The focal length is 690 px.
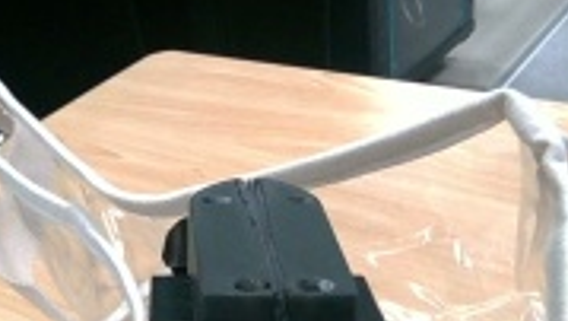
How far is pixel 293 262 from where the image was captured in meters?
0.09

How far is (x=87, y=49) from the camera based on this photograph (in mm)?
1437

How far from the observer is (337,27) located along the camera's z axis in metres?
1.57

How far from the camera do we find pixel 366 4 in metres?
1.57

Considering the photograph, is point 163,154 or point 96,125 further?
point 96,125

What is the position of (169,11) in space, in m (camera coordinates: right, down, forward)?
(-0.265, -0.342, 1.584)

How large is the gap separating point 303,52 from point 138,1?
39.3 centimetres

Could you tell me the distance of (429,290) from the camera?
1.257 ft

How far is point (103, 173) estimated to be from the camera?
537 millimetres

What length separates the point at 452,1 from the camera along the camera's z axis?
2040 mm

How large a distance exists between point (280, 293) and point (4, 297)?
38.9 centimetres

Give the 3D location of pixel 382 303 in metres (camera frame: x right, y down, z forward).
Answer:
(0.052, 0.077, 0.378)

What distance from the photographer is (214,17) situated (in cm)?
163.6

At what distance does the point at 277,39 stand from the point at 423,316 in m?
1.30

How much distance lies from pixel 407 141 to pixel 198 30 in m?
1.50

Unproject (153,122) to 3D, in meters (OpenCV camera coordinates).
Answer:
(-0.116, -0.033, 0.603)

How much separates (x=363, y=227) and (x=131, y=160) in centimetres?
20.7

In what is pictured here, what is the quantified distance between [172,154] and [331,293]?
48.0cm

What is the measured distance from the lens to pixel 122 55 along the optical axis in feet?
5.01
